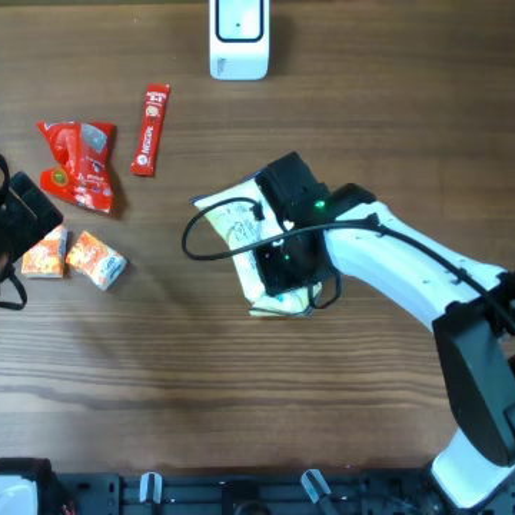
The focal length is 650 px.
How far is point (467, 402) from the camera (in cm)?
47.8
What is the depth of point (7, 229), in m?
0.647
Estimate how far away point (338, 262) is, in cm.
62.9
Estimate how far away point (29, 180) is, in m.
0.676
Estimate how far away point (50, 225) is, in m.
0.684
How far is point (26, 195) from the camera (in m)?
0.673
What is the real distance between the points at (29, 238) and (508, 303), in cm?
44.6
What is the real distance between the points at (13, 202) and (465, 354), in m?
0.441
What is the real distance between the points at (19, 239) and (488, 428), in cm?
46.1
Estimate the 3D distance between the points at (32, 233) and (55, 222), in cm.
3.0
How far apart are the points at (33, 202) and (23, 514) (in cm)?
31.4
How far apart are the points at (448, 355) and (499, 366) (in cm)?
3.4
